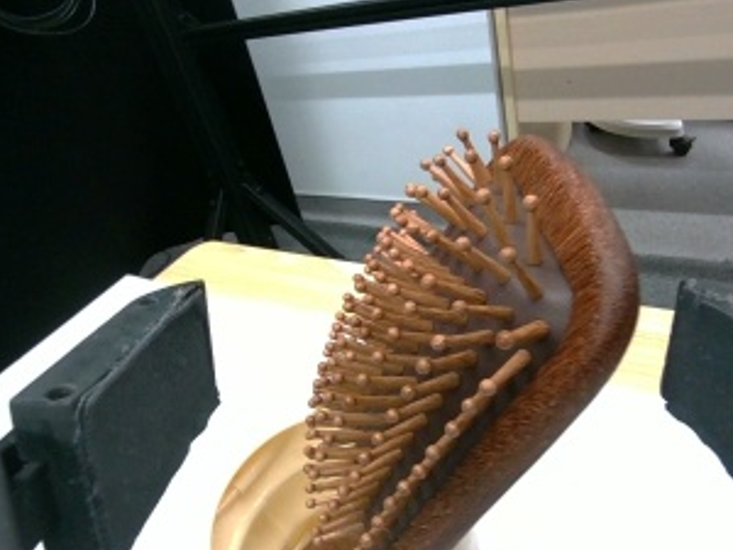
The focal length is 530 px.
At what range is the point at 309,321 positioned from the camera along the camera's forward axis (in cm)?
43.0

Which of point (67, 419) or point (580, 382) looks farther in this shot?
point (580, 382)

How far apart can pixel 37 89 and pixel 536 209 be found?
1392mm

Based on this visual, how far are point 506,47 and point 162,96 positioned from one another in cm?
88.0

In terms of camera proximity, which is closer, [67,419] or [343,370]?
[67,419]

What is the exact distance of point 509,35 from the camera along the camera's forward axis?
120.7 cm

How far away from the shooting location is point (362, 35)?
1.363 m

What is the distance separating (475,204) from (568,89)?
126.6cm

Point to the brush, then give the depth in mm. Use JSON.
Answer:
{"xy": [475, 370], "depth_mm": 112}

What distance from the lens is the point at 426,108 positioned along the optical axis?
1.397 metres

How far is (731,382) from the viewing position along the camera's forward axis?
0.080m

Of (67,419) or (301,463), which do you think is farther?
(301,463)

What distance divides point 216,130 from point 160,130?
0.153 meters

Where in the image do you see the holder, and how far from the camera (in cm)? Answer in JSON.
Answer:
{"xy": [255, 504], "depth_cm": 21.0}

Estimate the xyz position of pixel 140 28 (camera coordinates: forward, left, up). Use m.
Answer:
(1.329, 0.557, 0.610)

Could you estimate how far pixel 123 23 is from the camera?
51.26 inches

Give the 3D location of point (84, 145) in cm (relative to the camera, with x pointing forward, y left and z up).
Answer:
(129.8, 67.4, 31.0)

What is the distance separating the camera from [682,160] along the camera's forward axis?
1.559 m

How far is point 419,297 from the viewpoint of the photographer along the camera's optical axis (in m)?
0.107
